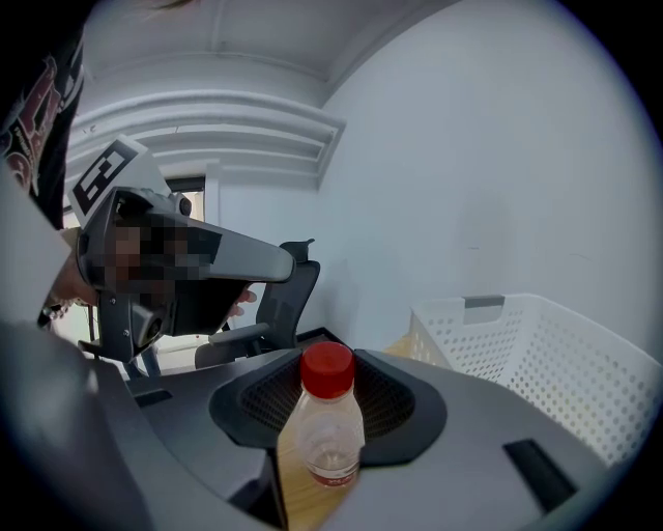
**Question:** For the log: distance between the red cap at (328,370) and the spot at pixel (209,218) in cm?
**Answer:** Estimated: 141.8 centimeters.

